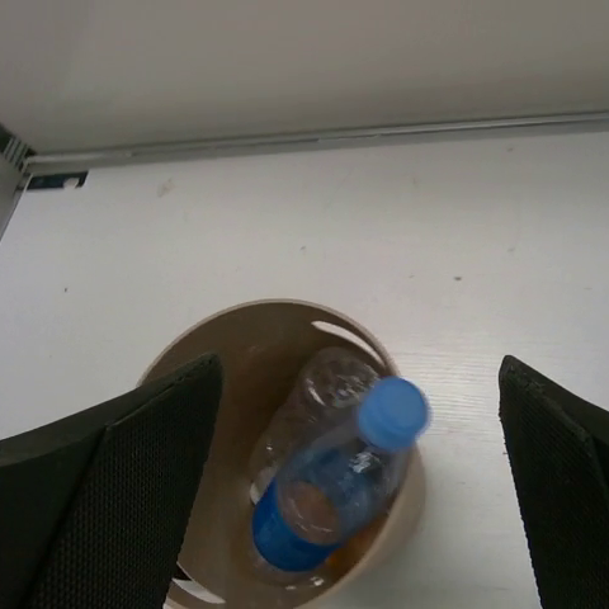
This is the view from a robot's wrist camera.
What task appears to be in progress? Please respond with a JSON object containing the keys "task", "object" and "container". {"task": "placing a bottle into a bin or picking it out", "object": "clear plastic bottle with a blue cap", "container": "round brownish bin"}
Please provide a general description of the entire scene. The camera looks down on a round, brownish bin standing on a white surface beside a pale wall or panel. Inside the bin are transparent plastic bottles, one of which has a blue cap and a blue band. Two black gripper fingers extend into view from the left and right edges.
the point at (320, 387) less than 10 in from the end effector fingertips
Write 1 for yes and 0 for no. 1
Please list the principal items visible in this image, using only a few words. Plastic bottles, round bin, white surface, black gripper fingers
